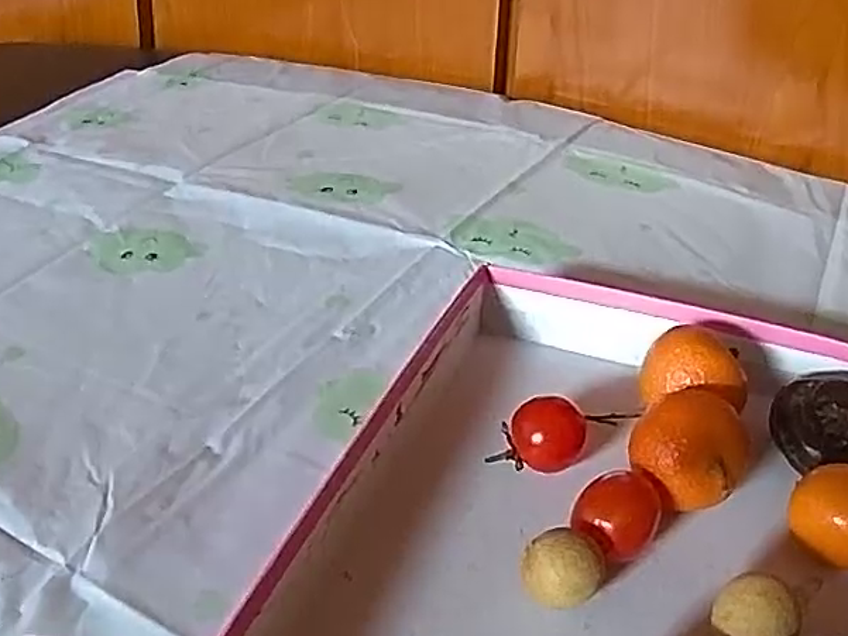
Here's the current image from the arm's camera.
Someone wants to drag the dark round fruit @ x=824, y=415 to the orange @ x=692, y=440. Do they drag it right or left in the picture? Left.
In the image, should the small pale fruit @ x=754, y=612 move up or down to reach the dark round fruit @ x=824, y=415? Up.
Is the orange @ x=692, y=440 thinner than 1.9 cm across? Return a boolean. False
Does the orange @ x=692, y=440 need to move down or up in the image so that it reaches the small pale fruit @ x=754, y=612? Down.
